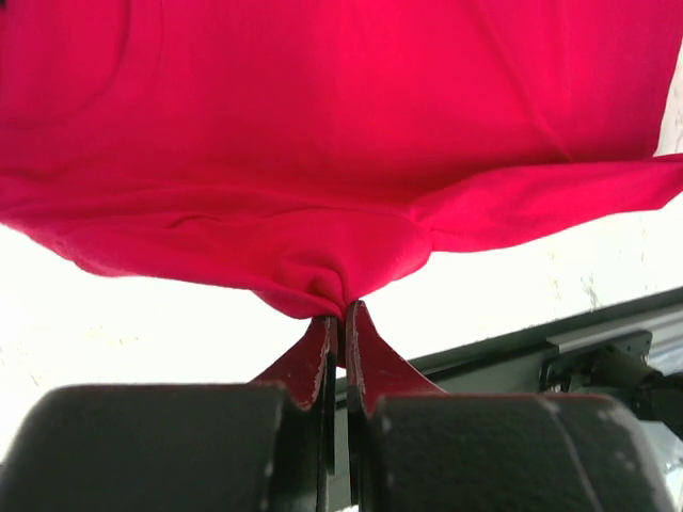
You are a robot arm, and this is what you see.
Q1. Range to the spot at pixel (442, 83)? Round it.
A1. Maybe 0.33 m.

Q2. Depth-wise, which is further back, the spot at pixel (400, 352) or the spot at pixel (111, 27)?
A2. The more distant is the spot at pixel (400, 352).

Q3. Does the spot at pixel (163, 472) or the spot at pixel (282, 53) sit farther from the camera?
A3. It's the spot at pixel (282, 53).

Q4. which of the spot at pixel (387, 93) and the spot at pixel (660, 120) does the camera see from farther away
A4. That would be the spot at pixel (660, 120).

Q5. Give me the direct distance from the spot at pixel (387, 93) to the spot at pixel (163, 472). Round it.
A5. Roughly 0.32 m.

